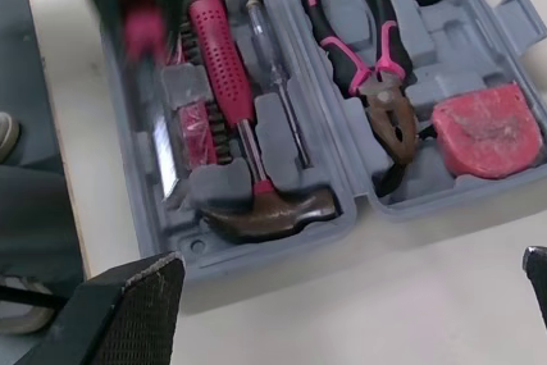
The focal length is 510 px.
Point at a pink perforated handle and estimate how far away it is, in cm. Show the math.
Location: (209, 14)
Edge pixels: (205, 67), (238, 56)
Size in pixels = √((238 - 205)² + (67 - 56)²) = 35 px
Real size ≈ 2.2 cm
Depth = focal length · real size / size in pixels = 510 · 2.2 / 35 = 32.1 cm
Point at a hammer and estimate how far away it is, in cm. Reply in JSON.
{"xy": [277, 215], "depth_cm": 28.0}
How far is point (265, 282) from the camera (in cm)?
27.8
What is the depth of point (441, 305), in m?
0.272
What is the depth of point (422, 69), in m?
0.324
